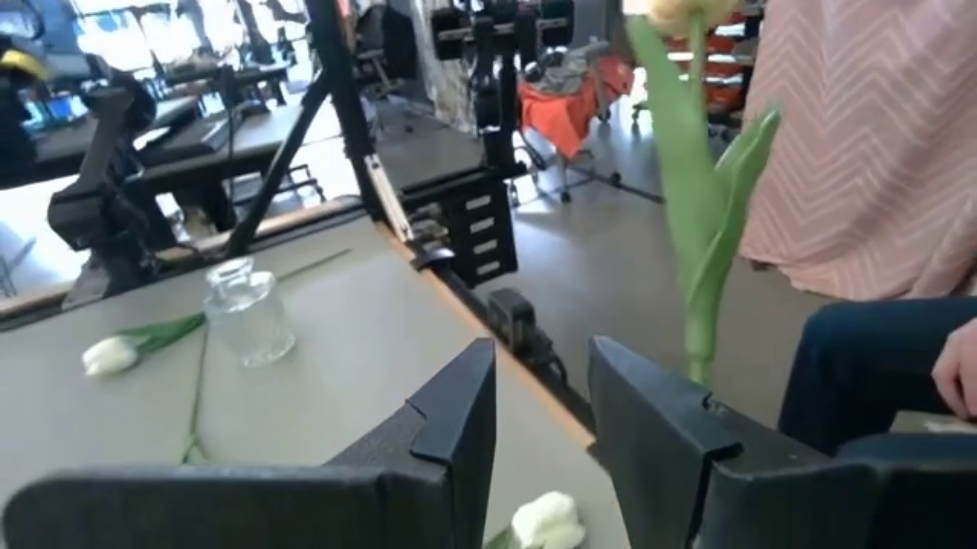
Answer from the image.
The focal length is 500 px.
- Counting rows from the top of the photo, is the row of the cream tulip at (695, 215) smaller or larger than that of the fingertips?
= smaller
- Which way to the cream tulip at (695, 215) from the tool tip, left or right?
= right
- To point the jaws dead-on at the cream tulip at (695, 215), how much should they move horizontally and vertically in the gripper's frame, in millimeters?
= 51 to the right / 22 up
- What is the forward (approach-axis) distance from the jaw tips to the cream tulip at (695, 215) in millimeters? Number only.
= 52
